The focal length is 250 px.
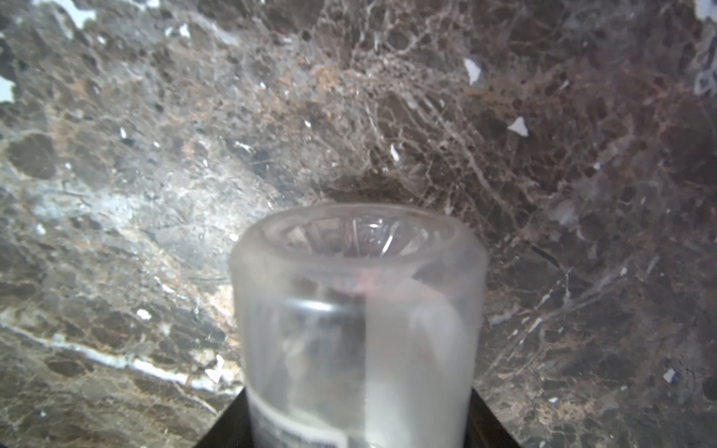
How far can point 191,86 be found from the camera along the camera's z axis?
92 millimetres

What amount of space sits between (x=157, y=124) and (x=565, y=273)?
0.181m

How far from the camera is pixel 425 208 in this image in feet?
0.349

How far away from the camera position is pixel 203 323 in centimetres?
11.2

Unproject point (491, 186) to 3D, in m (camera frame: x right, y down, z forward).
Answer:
(0.057, -0.017, 0.105)

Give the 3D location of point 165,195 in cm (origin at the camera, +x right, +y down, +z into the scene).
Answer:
(-7.5, -1.3, 10.0)

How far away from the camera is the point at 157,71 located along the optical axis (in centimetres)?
9.1

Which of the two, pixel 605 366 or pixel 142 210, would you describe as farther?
pixel 605 366

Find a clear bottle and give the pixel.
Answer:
[359, 329]

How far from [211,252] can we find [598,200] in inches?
6.55

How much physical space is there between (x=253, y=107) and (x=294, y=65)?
0.021m

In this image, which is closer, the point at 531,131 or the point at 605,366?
the point at 531,131

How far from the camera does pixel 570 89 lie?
99 millimetres

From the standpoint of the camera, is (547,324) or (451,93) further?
(547,324)

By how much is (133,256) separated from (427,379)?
0.401ft

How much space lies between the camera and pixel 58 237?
101 millimetres

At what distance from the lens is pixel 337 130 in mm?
98

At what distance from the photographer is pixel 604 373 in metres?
0.129
